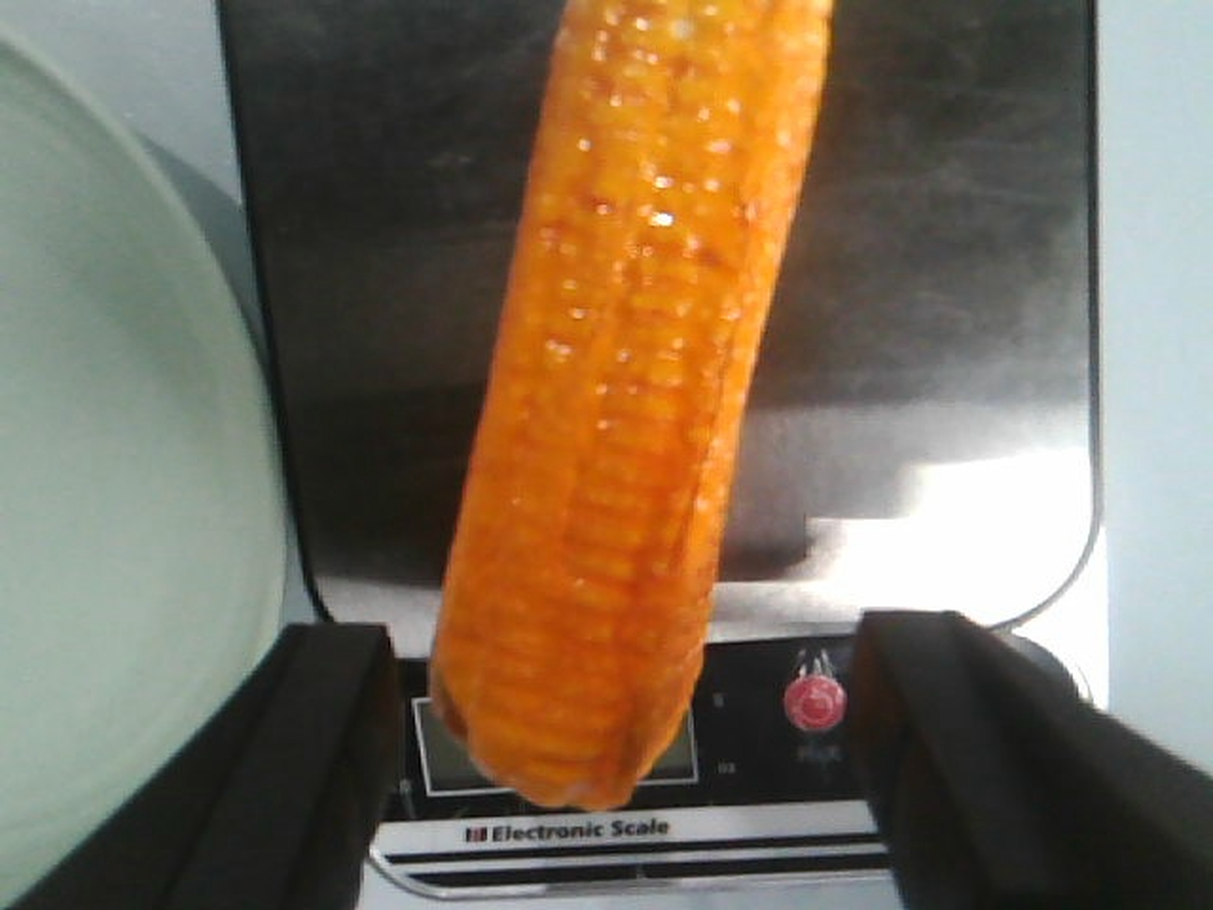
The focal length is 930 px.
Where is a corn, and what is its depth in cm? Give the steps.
Location: (679, 105)
Edges: (493, 363), (740, 414)
Size in the image = √((740 - 493)² + (414 - 363)²) = 252 px
Real size ≈ 3.3 cm
Depth = focal length · real size / size in the image = 930 · 3.3 / 252 = 12.2 cm
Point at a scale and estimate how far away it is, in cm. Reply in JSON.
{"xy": [920, 474], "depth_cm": 15.7}
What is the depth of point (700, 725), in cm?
18.1
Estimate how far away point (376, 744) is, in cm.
9.9
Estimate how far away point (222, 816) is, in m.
0.076
